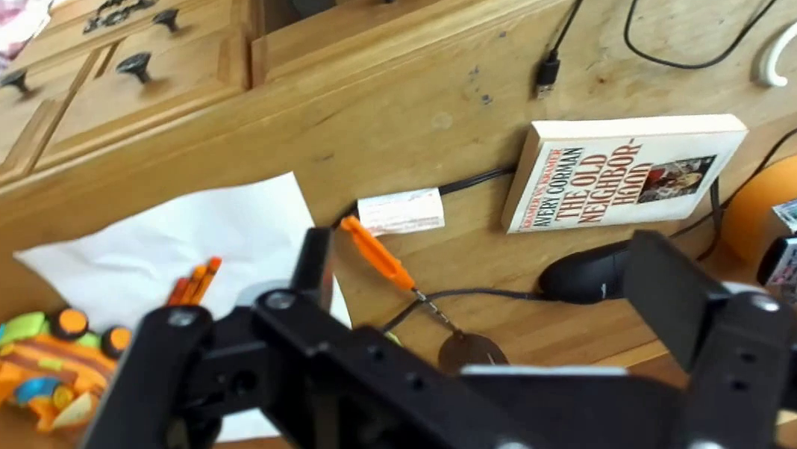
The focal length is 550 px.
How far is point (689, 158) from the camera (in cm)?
44.0
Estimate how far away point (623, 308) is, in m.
0.596
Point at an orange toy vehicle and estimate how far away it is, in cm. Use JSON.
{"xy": [54, 373], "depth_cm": 44.4}
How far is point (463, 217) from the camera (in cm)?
47.4
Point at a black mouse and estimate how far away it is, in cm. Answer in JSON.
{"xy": [583, 276], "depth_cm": 51.6}
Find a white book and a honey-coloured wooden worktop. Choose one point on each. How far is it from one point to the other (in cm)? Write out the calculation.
White book: pixel (628, 175), depth ≈ 44.3 cm
Honey-coloured wooden worktop: pixel (430, 125), depth ≈ 41.1 cm
Offset across the image ≈ 16.8 cm
Depth offset = 44.3 - 41.1 = 3.2 cm
Total distance = sqrt(offset across the image^2 + depth offset^2) = sqrt(16.8^2 + 3.2^2) = 17.1 cm
